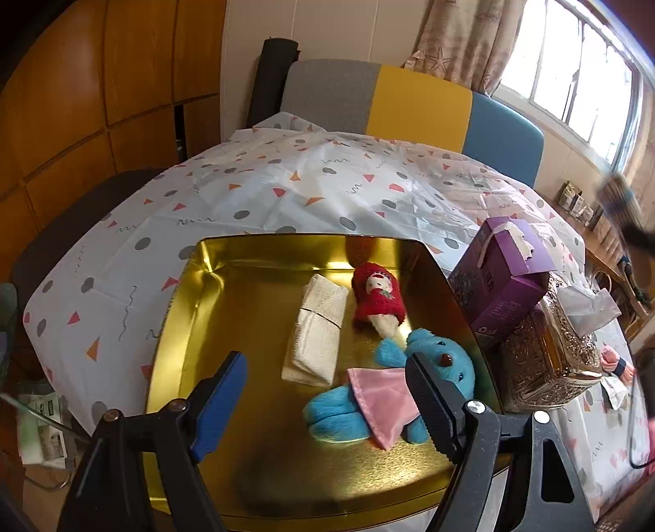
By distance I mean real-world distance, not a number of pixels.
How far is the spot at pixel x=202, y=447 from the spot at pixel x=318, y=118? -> 42.1 inches
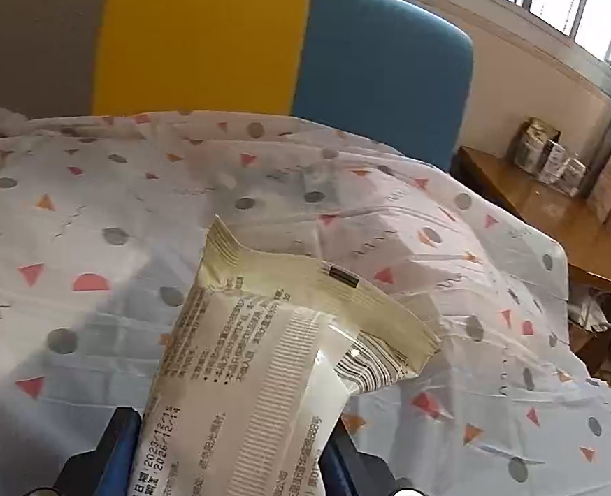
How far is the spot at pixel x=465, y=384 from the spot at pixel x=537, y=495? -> 6.4 inches
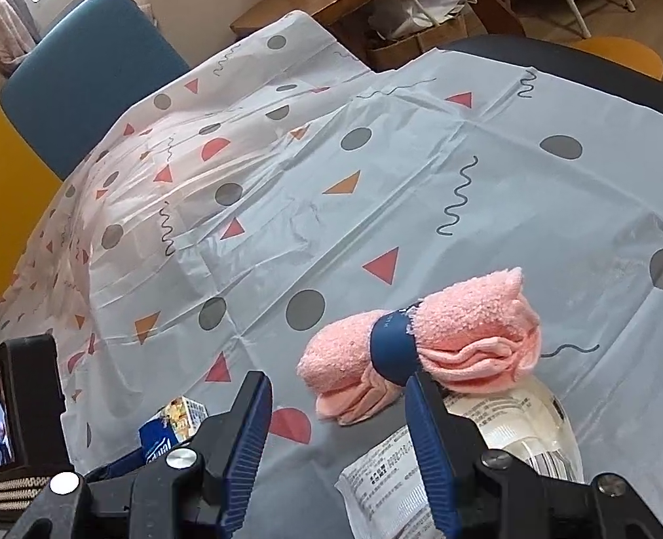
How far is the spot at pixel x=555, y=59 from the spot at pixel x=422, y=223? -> 8.7 inches
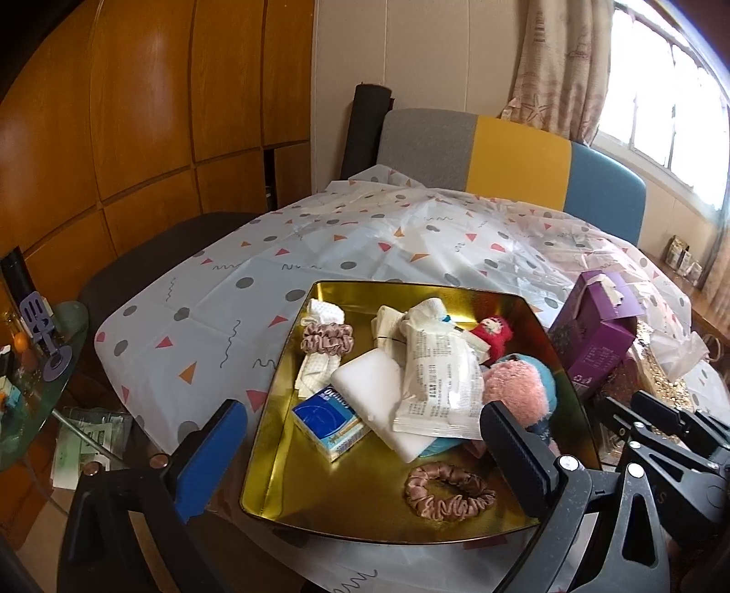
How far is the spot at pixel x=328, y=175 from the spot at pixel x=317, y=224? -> 39.8 inches
